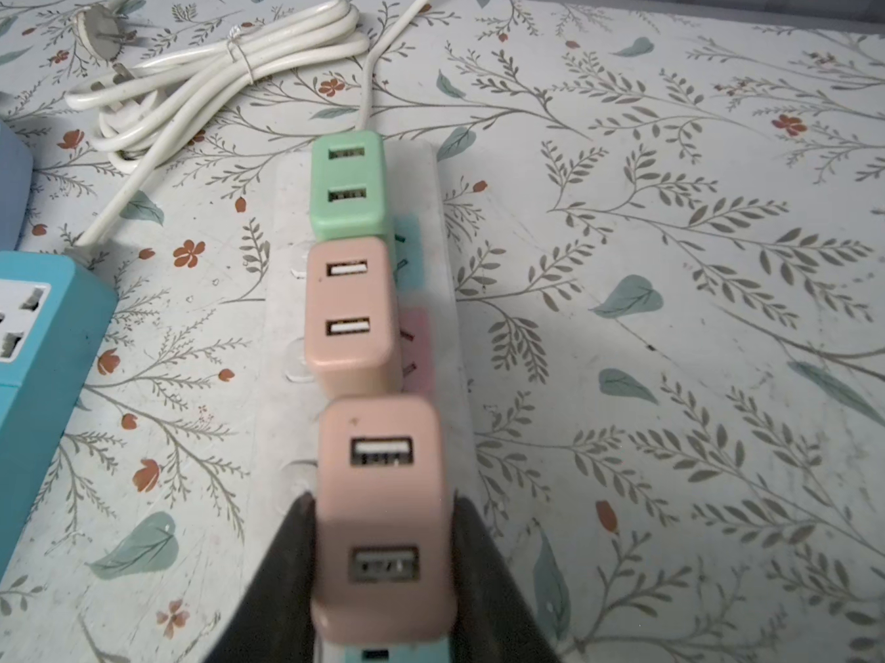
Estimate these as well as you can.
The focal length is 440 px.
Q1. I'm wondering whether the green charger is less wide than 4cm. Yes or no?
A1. yes

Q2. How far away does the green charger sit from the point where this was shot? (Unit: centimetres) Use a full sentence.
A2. Seen from the camera, the green charger lies at a depth of 14.1cm.

